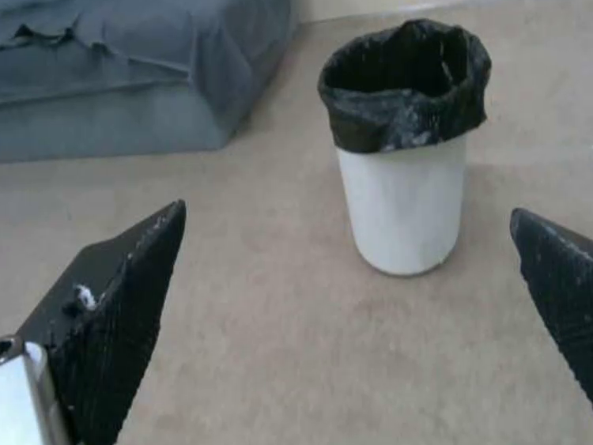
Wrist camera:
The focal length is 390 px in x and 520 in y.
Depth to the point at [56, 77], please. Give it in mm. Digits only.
1120
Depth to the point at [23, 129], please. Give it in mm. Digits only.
1305
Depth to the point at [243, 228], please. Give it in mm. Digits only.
853
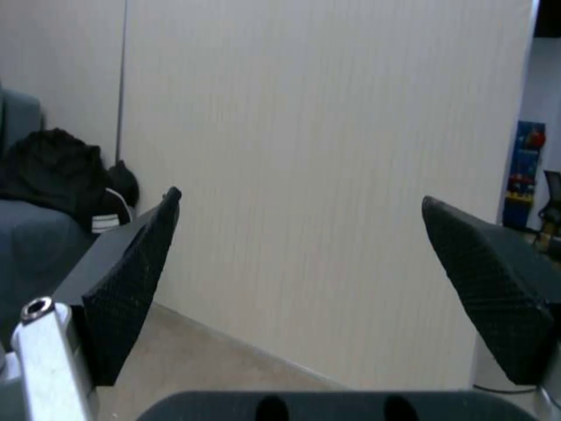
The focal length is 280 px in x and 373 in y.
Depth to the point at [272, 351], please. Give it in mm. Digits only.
965
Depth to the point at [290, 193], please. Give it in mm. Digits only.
914
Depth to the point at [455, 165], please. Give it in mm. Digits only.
758
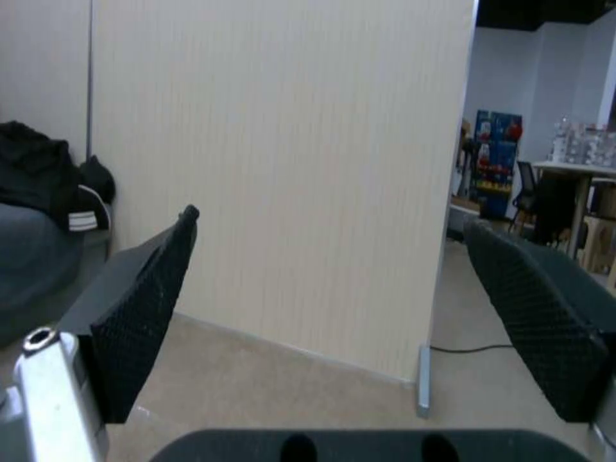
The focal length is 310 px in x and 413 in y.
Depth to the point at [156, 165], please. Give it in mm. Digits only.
1130
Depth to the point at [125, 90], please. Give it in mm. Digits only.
1125
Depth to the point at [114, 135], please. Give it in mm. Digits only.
1153
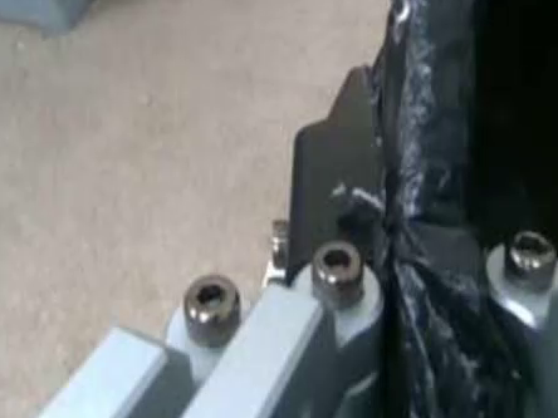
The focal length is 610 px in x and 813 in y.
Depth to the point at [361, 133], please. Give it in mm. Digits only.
127
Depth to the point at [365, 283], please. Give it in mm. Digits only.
103
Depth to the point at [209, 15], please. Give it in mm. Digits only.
724
